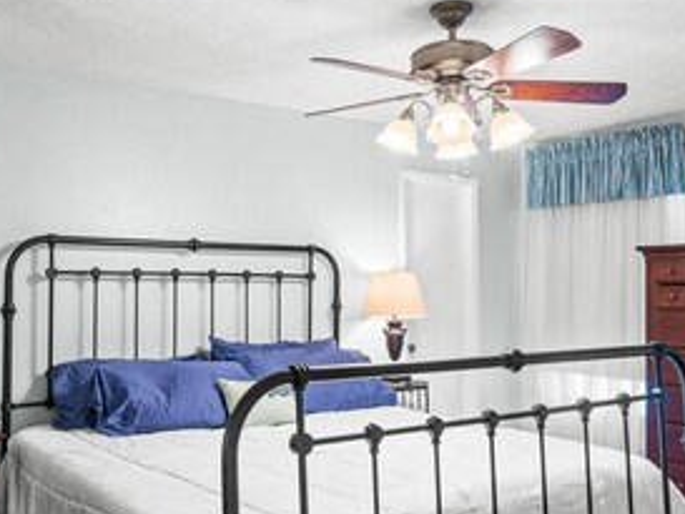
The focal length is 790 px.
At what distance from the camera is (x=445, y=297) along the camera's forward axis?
209 inches

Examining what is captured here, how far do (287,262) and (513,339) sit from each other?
1.97 meters

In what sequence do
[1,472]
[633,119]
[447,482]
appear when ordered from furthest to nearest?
[633,119], [1,472], [447,482]

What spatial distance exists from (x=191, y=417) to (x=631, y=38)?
2492 millimetres

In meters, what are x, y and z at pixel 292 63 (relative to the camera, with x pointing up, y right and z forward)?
(0.91, -0.25, 3.75)

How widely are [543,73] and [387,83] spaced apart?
76cm

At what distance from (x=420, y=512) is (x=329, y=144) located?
302 centimetres

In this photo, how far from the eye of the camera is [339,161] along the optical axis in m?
4.84

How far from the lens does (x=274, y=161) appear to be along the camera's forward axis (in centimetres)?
454

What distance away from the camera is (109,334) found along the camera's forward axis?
3.87m

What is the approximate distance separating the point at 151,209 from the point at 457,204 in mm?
2244

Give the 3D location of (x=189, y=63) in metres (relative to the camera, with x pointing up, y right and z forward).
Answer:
(0.91, -0.73, 3.72)

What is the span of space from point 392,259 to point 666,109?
1811mm

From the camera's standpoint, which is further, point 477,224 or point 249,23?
point 477,224

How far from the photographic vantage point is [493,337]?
5518mm

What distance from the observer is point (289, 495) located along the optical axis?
227 centimetres

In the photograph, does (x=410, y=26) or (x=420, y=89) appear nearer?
(x=410, y=26)

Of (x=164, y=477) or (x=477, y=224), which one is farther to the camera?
(x=477, y=224)

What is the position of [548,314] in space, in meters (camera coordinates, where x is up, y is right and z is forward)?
(-0.40, 1.37, 5.39)

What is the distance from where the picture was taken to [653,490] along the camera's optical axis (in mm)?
2673

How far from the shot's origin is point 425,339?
5166mm

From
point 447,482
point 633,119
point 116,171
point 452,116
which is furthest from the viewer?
point 633,119

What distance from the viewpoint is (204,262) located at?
4.21m
